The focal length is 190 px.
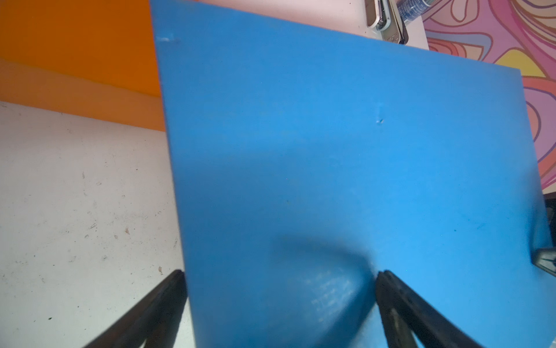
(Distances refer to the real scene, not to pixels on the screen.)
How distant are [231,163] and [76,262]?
27.1cm

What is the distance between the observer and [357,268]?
0.093m

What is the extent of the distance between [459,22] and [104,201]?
911mm

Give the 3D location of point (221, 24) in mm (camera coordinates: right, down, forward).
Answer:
(-26, -64, 90)

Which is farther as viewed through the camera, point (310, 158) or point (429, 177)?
point (429, 177)

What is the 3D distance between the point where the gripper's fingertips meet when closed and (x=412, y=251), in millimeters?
73

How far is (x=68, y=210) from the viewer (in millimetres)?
223

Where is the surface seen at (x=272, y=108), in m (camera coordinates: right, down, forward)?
(-0.003, -0.028, 0.091)

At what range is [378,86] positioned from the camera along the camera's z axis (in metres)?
0.118

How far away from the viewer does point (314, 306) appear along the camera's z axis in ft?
0.284

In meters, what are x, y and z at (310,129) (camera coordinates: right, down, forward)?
(0.016, -0.019, 0.097)

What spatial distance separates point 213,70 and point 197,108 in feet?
0.061

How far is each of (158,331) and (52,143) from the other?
271 millimetres

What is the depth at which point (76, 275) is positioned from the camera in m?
0.221

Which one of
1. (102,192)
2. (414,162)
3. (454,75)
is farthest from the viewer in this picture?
(102,192)

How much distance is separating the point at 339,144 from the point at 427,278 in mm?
83

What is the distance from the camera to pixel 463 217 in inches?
4.78

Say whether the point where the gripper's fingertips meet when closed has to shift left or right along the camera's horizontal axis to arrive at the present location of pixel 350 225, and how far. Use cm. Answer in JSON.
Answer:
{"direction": "right", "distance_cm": 3.6}

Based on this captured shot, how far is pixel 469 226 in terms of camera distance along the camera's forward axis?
122 millimetres

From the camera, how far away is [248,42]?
9.3 centimetres

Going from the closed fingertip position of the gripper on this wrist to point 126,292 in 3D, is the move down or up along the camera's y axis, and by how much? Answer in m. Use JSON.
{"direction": "down", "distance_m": 0.089}

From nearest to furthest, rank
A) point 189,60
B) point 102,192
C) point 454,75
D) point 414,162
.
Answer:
1. point 189,60
2. point 414,162
3. point 454,75
4. point 102,192

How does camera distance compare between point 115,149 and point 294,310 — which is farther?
point 115,149

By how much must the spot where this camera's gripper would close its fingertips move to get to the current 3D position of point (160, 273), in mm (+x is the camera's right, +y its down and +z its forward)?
(-154, 74, 159)

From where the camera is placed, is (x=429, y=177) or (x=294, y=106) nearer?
(x=294, y=106)

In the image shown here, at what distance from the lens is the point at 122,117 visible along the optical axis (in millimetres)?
227

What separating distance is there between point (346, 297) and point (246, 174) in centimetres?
7.0
